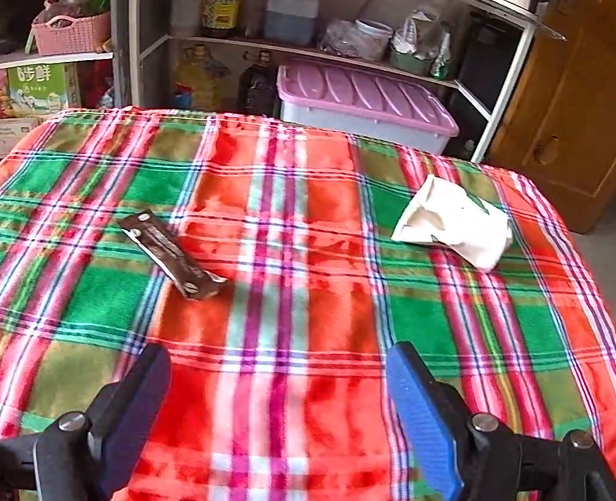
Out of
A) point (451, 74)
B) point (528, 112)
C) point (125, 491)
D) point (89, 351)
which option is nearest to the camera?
point (125, 491)

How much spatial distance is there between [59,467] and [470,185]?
1.236ft

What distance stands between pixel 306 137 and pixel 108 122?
0.624ft

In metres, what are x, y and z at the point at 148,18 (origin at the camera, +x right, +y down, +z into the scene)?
(-0.406, -0.618, 0.761)

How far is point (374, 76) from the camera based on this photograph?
1.120 m

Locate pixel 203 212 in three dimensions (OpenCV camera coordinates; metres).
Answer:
(-0.071, -0.026, 0.241)

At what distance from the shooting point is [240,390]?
0.165 m

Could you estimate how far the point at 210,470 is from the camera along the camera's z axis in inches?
5.22

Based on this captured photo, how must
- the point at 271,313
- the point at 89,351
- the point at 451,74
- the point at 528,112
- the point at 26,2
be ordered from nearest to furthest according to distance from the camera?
the point at 89,351 < the point at 271,313 < the point at 26,2 < the point at 528,112 < the point at 451,74

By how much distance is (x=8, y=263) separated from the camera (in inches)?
6.99

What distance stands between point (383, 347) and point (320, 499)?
0.091 meters

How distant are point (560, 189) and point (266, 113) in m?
1.173

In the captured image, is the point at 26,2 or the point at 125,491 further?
the point at 26,2

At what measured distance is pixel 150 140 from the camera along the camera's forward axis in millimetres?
291

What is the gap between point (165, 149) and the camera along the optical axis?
0.288m

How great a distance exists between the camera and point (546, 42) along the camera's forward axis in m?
0.807

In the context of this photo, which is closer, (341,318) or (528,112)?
(341,318)

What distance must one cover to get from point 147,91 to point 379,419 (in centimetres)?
107.8

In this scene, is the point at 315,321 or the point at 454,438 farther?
the point at 315,321

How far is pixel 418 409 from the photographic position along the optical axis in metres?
0.087

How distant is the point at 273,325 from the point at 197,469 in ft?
0.285

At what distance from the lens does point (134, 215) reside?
0.226 m

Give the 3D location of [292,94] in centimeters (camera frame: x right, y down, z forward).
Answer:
(-3.4, -40.5, 89.2)
